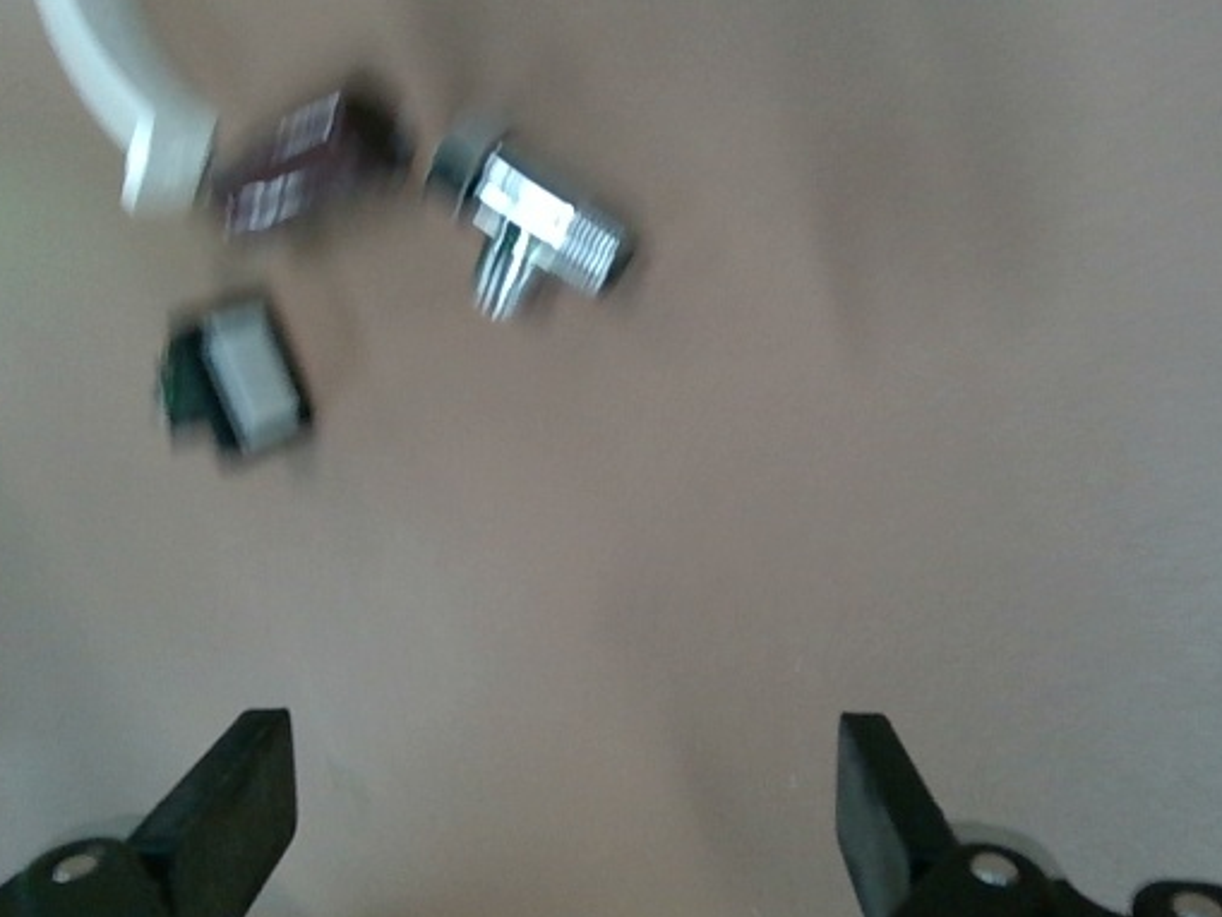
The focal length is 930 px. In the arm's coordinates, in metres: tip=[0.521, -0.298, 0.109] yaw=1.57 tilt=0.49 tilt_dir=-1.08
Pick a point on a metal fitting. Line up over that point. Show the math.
Metal fitting: pixel (538, 236)
Where the gripper would land: (760, 516)
Gap right in the picture ≈ -0.056 m
Gap up in the picture ≈ 0.079 m
Picture right, in the arm's axes = (cos(yaw), sin(yaw)) = (cos(1.57), sin(1.57)) = (0.001, 1.000)
Picture up, in the arm's axes = (-sin(yaw), cos(yaw)) = (-1.000, 0.001)
Move = gap right × picture right + gap up × picture up = -0.056 × (0.001, 1.000) + 0.079 × (-1.000, 0.001) = (-0.079, -0.056) m
Target = tip + move = (0.521, -0.298) + (-0.079, -0.056) = (0.442, -0.354) m
Distance to move = √((-0.079)² + (-0.056)²) = 0.097 m
Lined up before the move (within 0.02 m)? 0.097 ≥ 0.02, so no
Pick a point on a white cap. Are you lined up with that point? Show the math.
White cap: pixel (236, 375)
Where the gripper would land: (760, 516)
Gap right in the picture ≈ -0.171 m
Gap up in the picture ≈ 0.030 m
Picture right, in the arm's axes = (cos(yaw), sin(yaw)) = (cos(1.57), sin(1.57)) = (0.001, 1.000)
Picture up, in the arm's axes = (-sin(yaw), cos(yaw)) = (-1.000, 0.001)
Move = gap right × picture right + gap up × picture up = -0.171 × (0.001, 1.000) + 0.030 × (-1.000, 0.001) = (-0.030, -0.171) m
Target = tip + move = (0.521, -0.298) + (-0.030, -0.171) = (0.491, -0.469) m
Distance to move = √((-0.030)² + (-0.171)²) = 0.174 m
Lined up (within 0.02 m)? 0.174 ≥ 0.02, so no
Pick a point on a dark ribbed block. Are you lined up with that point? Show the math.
Dark ribbed block: pixel (282, 159)
Where the gripper would land: (760, 516)
Gap right in the picture ≈ -0.137 m
Gap up in the picture ≈ 0.099 m
Picture right, in the arm's axes = (cos(yaw), sin(yaw)) = (cos(1.57), sin(1.57)) = (0.001, 1.000)
Picture up, in the arm's axes = (-sin(yaw), cos(yaw)) = (-1.000, 0.001)
Move = gap right × picture right + gap up × picture up = -0.137 × (0.001, 1.000) + 0.099 × (-1.000, 0.001) = (-0.099, -0.137) m
Target = tip + move = (0.521, -0.298) + (-0.099, -0.137) = (0.422, -0.435) m
Distance to move = √((-0.099)² + (-0.137)²) = 0.169 m
Lined up (within 0.02 m)? 0.169 ≥ 0.02, so no
